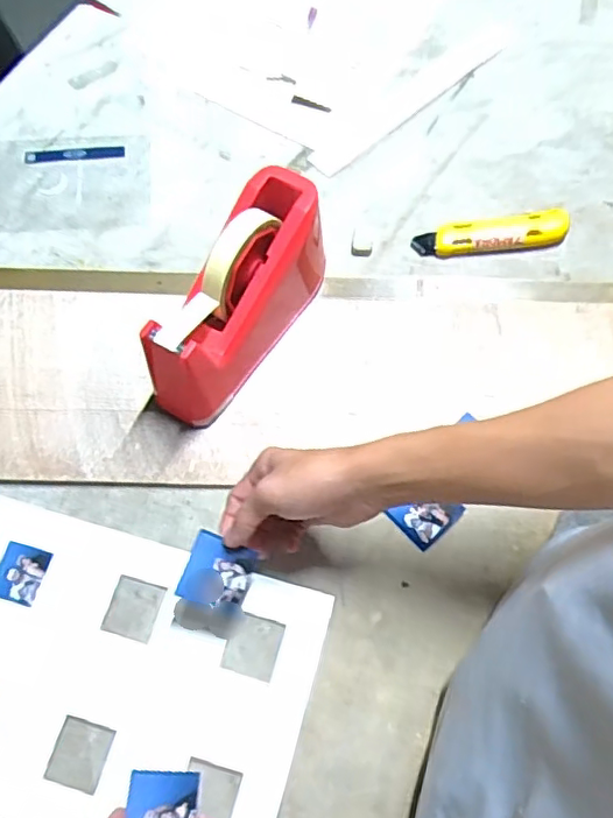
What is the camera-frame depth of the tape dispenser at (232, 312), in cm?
54.6
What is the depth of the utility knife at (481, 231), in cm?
63.6
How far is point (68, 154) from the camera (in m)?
0.67
